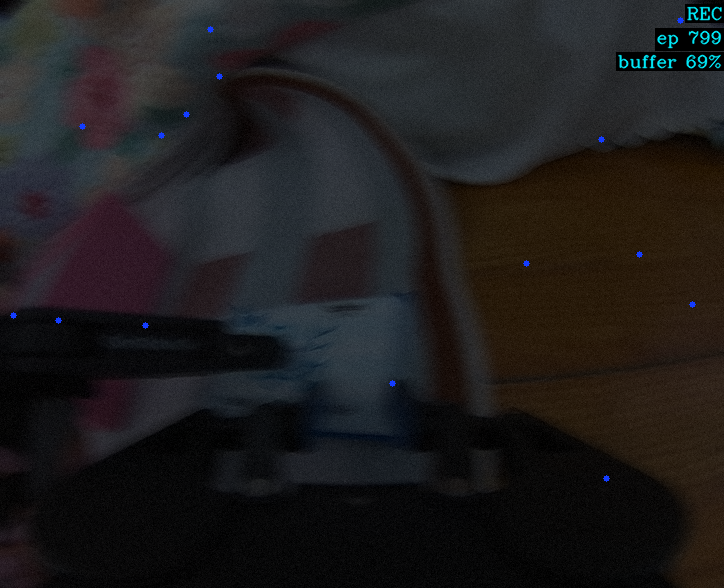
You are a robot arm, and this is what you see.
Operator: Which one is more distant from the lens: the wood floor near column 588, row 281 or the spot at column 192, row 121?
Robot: The spot at column 192, row 121
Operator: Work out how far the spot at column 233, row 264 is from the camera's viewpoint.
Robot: 0.281 m
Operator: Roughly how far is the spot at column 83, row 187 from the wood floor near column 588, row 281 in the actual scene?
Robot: 0.538 m
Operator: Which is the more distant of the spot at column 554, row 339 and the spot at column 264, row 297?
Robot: The spot at column 264, row 297
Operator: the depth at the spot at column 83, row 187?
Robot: 0.310 m
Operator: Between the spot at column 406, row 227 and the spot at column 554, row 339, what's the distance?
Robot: 0.121 m
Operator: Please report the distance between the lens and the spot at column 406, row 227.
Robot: 0.223 m
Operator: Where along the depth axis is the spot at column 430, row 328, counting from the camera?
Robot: 0.183 m
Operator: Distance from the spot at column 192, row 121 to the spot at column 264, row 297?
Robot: 0.225 m
